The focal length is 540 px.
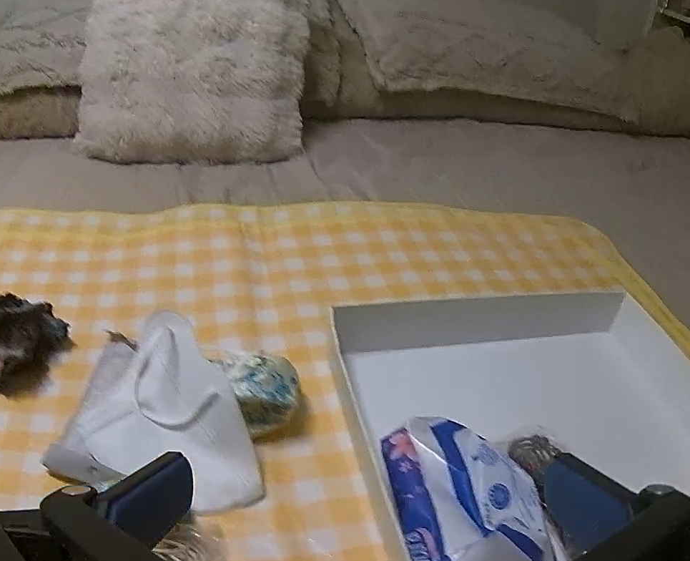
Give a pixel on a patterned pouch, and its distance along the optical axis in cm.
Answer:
(267,391), 35.3 cm

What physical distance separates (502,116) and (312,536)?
96.4 centimetres

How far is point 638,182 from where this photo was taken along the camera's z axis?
0.915 metres

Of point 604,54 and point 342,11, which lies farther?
point 604,54

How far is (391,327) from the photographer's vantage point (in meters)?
0.449

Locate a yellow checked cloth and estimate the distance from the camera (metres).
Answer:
(227, 269), 0.540 metres

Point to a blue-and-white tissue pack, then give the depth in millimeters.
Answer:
(463, 491), 288 millimeters

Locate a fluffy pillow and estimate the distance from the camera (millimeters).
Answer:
(199,54), 702 millimeters

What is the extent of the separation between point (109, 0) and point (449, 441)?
0.777 m

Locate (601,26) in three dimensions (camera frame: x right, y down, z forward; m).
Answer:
(0.782, -0.813, 1.395)

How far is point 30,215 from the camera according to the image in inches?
22.57

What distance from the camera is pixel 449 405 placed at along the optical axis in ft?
1.348

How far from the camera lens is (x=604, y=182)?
88.9 centimetres

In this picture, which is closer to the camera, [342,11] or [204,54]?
[204,54]

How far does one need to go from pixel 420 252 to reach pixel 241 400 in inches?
12.64

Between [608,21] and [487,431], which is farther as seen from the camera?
[608,21]

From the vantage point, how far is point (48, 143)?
77.1cm

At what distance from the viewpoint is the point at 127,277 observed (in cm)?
51.5

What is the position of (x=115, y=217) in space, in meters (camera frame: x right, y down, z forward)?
(-0.277, -0.081, 0.603)

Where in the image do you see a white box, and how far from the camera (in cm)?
(621,376), 46.1 cm

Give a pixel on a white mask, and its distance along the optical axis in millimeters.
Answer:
[163, 405], 348 millimeters

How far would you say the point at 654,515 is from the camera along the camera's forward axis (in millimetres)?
76

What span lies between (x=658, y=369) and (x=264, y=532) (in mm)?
390
